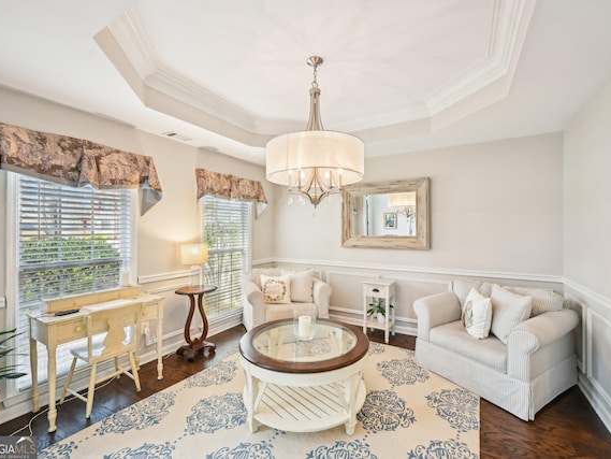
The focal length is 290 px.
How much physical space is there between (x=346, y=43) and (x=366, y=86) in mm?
726

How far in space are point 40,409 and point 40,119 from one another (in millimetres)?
2342

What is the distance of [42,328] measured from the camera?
7.33 ft

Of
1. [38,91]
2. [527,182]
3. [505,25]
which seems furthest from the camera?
[527,182]

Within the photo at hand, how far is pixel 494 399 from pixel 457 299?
41.8 inches

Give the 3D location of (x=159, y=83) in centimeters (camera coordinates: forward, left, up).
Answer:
(266, 132, 133)

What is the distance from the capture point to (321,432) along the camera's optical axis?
207 cm

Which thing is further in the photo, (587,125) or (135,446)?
(587,125)

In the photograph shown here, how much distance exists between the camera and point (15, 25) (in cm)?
159

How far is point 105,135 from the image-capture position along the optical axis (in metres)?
2.85

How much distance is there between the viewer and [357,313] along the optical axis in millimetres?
4348

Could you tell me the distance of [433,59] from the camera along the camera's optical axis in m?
2.37

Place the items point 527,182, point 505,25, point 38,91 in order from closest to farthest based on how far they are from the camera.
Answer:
point 505,25, point 38,91, point 527,182

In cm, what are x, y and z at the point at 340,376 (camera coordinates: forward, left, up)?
(199, -25, -102)

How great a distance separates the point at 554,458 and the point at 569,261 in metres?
1.88

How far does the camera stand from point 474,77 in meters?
2.60

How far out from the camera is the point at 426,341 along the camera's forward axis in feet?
9.66

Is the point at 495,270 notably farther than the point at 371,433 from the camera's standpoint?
Yes

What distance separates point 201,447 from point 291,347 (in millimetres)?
876

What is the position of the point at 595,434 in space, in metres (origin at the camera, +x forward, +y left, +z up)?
(1.99, -2.05, -1.45)

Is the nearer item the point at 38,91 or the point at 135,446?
the point at 135,446

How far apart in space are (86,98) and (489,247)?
171 inches

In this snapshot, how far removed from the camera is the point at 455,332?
2743 millimetres
